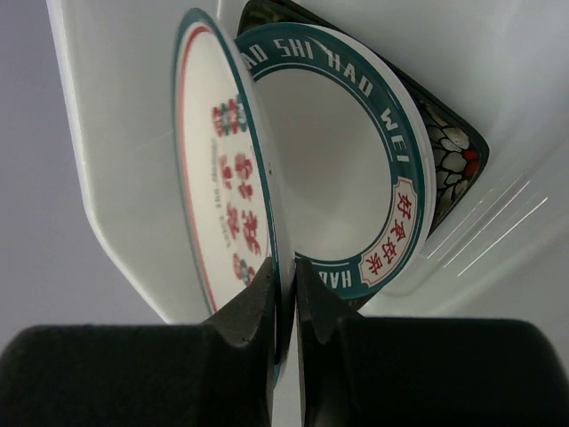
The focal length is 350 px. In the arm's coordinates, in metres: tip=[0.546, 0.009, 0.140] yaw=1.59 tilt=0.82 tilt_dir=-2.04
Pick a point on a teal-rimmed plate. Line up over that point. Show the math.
Teal-rimmed plate: pixel (338, 160)
Where the gripper would land: (398, 195)
Error right in the image ≈ -0.054 m
Error up in the image ≈ 0.007 m
Image right, in the arm's axes = (cos(yaw), sin(yaw)) = (cos(1.59), sin(1.59)) = (-0.019, 1.000)
Image up, in the arm's axes = (-sin(yaw), cos(yaw)) = (-1.000, -0.019)
Move = error right · image right + error up · image up = -0.054 · (-0.019, 1.000) + 0.007 · (-1.000, -0.019) = (-0.006, -0.054) m
New position = tip + move = (0.546, 0.009) + (-0.006, -0.054) = (0.540, -0.045) m
Distance to move = √((-0.006)² + (-0.054)²) = 0.054 m
Already lined up (within 0.02 m)? 0.054 ≥ 0.02, so no
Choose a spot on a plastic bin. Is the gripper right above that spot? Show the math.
Plastic bin: pixel (116, 133)
Where the gripper would land: (398, 195)
Error right in the image ≈ -0.196 m
Error up in the image ≈ 0.021 m
Image right, in the arm's axes = (cos(yaw), sin(yaw)) = (cos(1.59), sin(1.59)) = (-0.019, 1.000)
Image up, in the arm's axes = (-sin(yaw), cos(yaw)) = (-1.000, -0.019)
Move = error right · image right + error up · image up = -0.196 · (-0.019, 1.000) + 0.021 · (-1.000, -0.019) = (-0.017, -0.196) m
New position = tip + move = (0.546, 0.009) + (-0.017, -0.196) = (0.529, -0.187) m
Distance to move = √((-0.017)² + (-0.196)²) = 0.197 m
Lined up (within 0.02 m)? 0.197 ≥ 0.02, so no
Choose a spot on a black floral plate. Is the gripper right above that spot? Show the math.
Black floral plate: pixel (444, 151)
Where the gripper would land: (398, 195)
Error right in the image ≈ 0.017 m
Error up in the image ≈ 0.027 m
Image right, in the arm's axes = (cos(yaw), sin(yaw)) = (cos(1.59), sin(1.59)) = (-0.019, 1.000)
Image up, in the arm's axes = (-sin(yaw), cos(yaw)) = (-1.000, -0.019)
Move = error right · image right + error up · image up = 0.017 · (-0.019, 1.000) + 0.027 · (-1.000, -0.019) = (-0.027, 0.016) m
New position = tip + move = (0.546, 0.009) + (-0.027, 0.016) = (0.519, 0.025) m
Distance to move = √((-0.027)² + 0.016²) = 0.031 m
Lined up (within 0.02 m)? 0.031 ≥ 0.02, so no
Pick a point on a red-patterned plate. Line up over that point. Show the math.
Red-patterned plate: pixel (223, 178)
Where the gripper would land: (398, 195)
Error right in the image ≈ -0.077 m
Error up in the image ≈ 0.012 m
Image right, in the arm's axes = (cos(yaw), sin(yaw)) = (cos(1.59), sin(1.59)) = (-0.019, 1.000)
Image up, in the arm's axes = (-sin(yaw), cos(yaw)) = (-1.000, -0.019)
Move = error right · image right + error up · image up = -0.077 · (-0.019, 1.000) + 0.012 · (-1.000, -0.019) = (-0.011, -0.077) m
New position = tip + move = (0.546, 0.009) + (-0.011, -0.077) = (0.535, -0.068) m
Distance to move = √((-0.011)² + (-0.077)²) = 0.078 m
Already lined up (within 0.02 m)? 0.078 ≥ 0.02, so no
